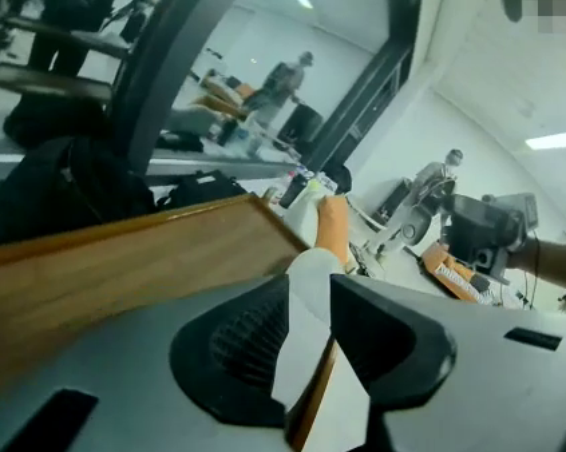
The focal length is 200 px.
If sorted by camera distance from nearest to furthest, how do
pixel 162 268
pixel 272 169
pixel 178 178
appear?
pixel 162 268
pixel 178 178
pixel 272 169

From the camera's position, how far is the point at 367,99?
157.5 cm

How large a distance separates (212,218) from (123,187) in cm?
33.8

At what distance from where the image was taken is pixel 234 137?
1.357 metres

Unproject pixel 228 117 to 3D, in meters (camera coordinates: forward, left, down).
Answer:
(1.183, 0.378, -0.694)

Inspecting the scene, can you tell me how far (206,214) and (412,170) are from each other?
3750 mm

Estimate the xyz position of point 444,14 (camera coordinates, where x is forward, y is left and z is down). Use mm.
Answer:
(875, -1547, -1980)

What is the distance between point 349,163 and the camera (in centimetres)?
275.2

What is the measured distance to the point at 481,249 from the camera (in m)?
0.236

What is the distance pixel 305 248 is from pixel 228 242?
0.165 meters

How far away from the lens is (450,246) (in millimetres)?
265

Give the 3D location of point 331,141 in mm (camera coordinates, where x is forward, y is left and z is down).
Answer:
(1837, -473, -836)

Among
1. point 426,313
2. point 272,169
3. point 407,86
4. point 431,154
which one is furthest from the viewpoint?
point 431,154

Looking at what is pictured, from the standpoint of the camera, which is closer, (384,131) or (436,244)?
(384,131)

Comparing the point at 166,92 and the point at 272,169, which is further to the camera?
the point at 272,169

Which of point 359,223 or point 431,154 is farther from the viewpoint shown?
point 431,154

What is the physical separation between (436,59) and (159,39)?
10.580 ft

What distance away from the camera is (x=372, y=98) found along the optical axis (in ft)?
5.114

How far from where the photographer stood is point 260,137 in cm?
141.8

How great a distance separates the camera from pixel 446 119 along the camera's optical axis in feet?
8.384

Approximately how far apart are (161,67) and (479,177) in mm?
4395

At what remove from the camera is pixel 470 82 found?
176.3cm

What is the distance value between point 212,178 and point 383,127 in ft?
8.581
